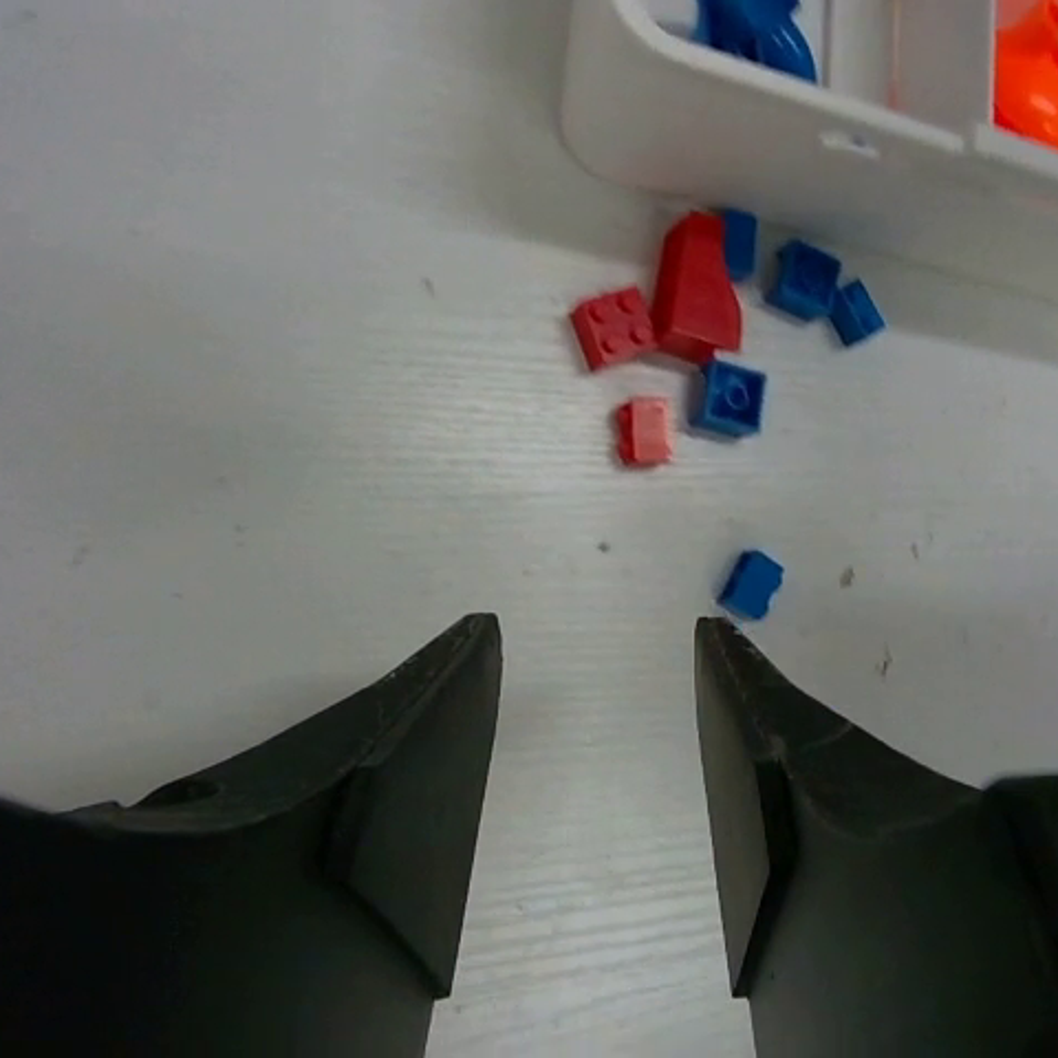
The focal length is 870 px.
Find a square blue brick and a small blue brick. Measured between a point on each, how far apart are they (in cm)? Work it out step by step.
Square blue brick: at (741, 225), depth ≈ 22.2 cm
Small blue brick: at (860, 320), depth ≈ 23.2 cm
Difference in the image plane ≈ 4.0 cm
Depth difference = 23.2 − 22.2 = 1.0 cm
Total distance = √(difference in the image plane² + depth difference²) = √(4.0² + 1.0²) = 4.1 cm
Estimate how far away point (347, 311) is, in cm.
19.1
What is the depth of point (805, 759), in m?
0.084
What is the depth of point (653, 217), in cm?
22.0
